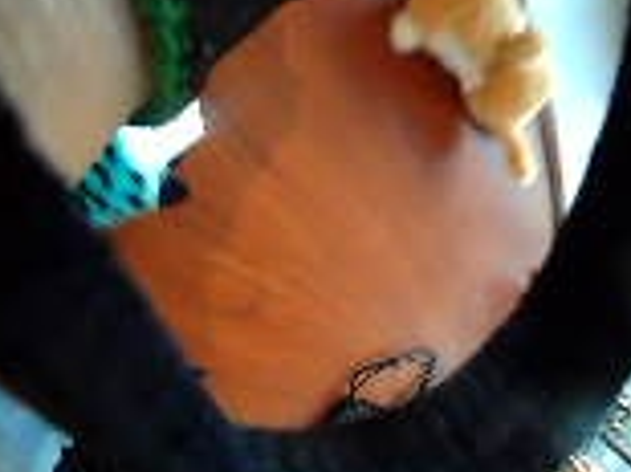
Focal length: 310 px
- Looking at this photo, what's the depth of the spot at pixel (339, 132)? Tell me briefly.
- 21.6 cm from the camera.
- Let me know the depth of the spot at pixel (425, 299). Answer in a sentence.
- Its depth is about 31.9 cm.
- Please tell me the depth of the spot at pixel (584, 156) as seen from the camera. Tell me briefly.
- Roughly 29.3 cm.
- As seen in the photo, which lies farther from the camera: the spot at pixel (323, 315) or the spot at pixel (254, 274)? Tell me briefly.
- Probably the spot at pixel (323, 315).
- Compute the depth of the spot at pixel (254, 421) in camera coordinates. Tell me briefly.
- Roughly 31.1 cm.
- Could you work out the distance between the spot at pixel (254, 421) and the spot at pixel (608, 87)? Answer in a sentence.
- I get 60.2 cm.
